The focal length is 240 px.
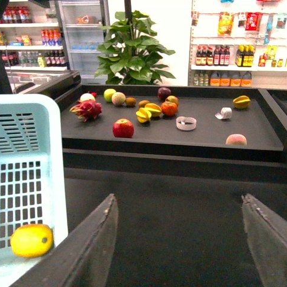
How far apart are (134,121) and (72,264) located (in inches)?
45.78

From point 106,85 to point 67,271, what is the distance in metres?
1.603

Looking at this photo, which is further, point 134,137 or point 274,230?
point 134,137

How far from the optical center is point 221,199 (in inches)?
27.83

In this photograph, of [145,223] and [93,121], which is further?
[93,121]

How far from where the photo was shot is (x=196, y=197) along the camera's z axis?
71.9cm

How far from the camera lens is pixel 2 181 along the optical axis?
0.515m

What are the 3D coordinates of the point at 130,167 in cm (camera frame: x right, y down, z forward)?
(-4.4, 8.3, 84.0)

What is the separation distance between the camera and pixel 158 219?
0.659m

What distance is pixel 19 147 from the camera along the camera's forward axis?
19.43 inches

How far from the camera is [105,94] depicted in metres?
1.485

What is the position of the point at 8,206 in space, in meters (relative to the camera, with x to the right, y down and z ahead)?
(-0.280, 0.132, 0.503)

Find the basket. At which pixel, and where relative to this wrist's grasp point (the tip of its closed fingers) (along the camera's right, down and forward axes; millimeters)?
(13,149), offset (-279, -12, 396)

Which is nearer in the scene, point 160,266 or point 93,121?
point 160,266

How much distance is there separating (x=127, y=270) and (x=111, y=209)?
52.2 centimetres

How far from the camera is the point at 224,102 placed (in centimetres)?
140.2

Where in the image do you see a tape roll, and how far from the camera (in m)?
[185, 122], 1.159 m

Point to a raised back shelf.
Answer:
(203, 140)

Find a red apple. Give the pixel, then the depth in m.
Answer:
(122,127), 1.046 m

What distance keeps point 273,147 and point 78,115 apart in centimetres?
91.1

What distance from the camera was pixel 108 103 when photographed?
4.726ft
